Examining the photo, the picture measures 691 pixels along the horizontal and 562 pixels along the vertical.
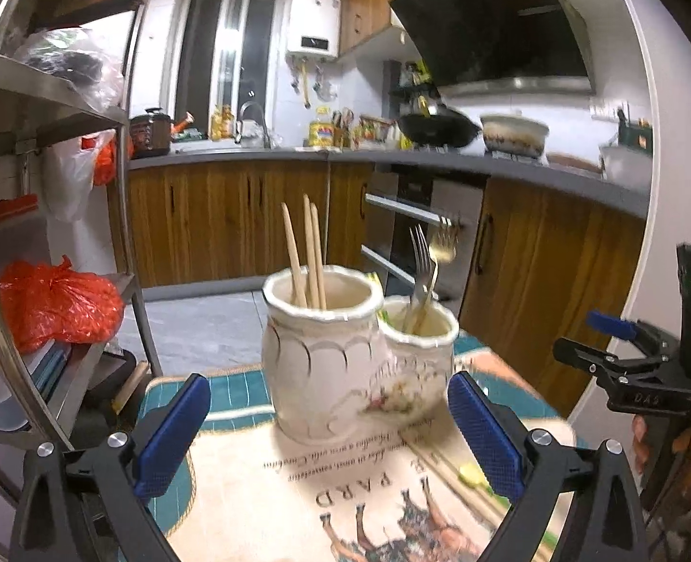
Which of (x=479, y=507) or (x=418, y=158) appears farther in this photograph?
(x=418, y=158)

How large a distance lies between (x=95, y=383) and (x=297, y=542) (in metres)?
0.696

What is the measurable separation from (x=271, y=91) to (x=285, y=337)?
2.147m

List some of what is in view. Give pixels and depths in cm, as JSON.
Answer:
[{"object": "yellow-tipped green utensil", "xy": [472, 473], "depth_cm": 20.0}, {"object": "wooden chopsticks", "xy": [311, 253], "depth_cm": 23.6}, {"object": "printed cloth", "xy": [282, 500], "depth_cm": 17.0}, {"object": "two-pot ceramic holder", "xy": [330, 360], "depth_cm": 18.4}, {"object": "forks", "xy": [429, 268], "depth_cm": 28.4}, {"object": "steel rack", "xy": [132, 287], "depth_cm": 61.3}]

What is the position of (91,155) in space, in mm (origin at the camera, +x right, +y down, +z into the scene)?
(-691, -364, 538)

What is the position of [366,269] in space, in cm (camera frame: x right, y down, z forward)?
(9.2, -4.8, 126.8)

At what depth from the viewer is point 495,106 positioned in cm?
109.3

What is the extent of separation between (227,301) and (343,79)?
5.618 ft

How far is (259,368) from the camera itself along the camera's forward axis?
1.008 ft

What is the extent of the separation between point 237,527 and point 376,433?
5.82 inches

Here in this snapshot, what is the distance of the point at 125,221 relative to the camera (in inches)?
22.93

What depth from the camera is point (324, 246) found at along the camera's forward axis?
1.701 m

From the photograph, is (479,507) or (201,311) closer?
(479,507)

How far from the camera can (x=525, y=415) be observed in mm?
261

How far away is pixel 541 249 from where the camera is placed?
51.4 cm

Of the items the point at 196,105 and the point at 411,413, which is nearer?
the point at 411,413

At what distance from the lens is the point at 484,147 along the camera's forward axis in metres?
1.177

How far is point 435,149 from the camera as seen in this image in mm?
1107
